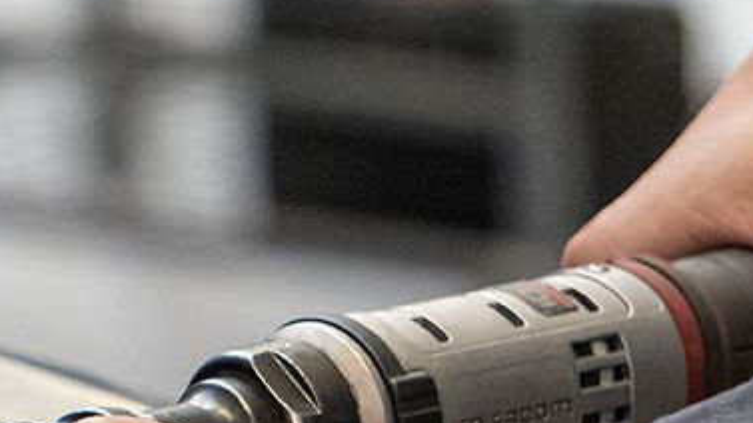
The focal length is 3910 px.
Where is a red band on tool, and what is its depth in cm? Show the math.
Location: (678, 320)
Opposite edges: (642, 256), (704, 396)
Size in the image = √((704 − 642)² + (396 − 256)²) = 153 px
Actual size ≈ 4.7 cm
Depth = focal length × actual size ÷ size in the image = 3910 × 4.7 ÷ 153 = 120.1 cm
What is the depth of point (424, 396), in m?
1.103
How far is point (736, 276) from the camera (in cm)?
124.0
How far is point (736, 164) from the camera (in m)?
1.293
